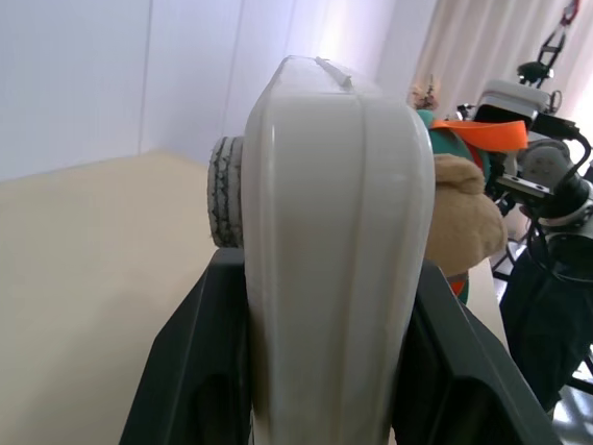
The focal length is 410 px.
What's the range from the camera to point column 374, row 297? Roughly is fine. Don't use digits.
sixty-one millimetres

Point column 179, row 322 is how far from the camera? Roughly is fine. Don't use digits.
sixty-two millimetres

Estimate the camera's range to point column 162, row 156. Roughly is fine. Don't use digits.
eight hundred twenty-nine millimetres

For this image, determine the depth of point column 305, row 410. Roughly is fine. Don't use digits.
sixty-seven millimetres

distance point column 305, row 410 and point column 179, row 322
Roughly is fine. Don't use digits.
twenty-six millimetres

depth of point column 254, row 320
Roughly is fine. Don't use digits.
sixty-four millimetres

